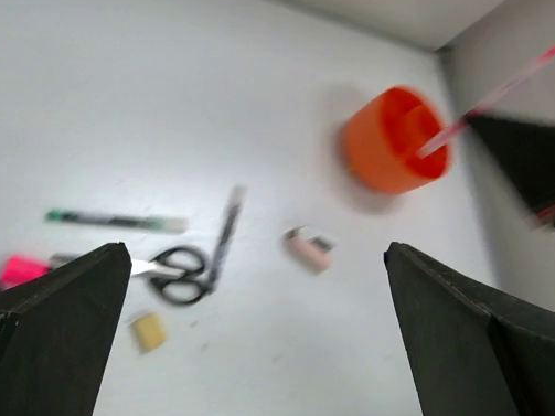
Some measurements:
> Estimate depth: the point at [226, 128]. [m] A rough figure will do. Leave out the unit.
0.56
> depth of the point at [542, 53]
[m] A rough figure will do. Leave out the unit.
0.79
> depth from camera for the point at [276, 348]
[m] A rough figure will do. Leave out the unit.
0.51
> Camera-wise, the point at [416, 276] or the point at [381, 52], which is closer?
point at [416, 276]
